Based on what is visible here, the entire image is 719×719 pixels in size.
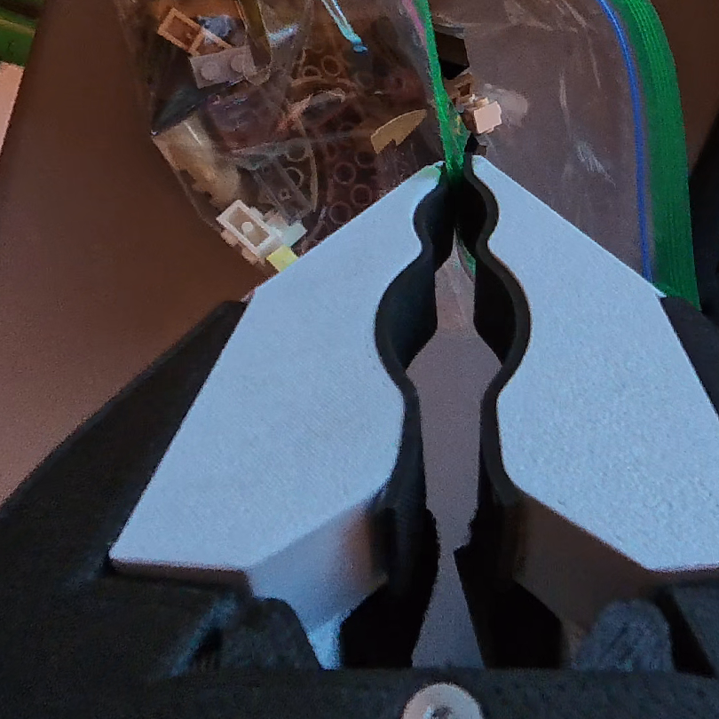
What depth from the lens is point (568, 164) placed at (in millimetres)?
160

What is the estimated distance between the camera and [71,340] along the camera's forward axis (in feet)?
0.765

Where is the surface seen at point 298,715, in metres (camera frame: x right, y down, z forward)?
(-0.004, 0.025, 0.058)

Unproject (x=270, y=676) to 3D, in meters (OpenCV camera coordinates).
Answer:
(-0.006, 0.023, 0.060)

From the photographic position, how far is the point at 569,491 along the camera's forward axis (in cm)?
7.2

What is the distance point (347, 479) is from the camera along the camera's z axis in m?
0.077

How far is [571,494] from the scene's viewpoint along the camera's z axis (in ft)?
0.234

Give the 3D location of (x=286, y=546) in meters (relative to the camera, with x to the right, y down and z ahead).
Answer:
(-0.006, 0.016, 0.072)

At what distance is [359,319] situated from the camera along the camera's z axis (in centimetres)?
9.4

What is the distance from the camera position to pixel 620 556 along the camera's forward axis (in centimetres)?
6.7

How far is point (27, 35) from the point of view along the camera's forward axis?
0.656 ft

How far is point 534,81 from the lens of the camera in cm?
14.8
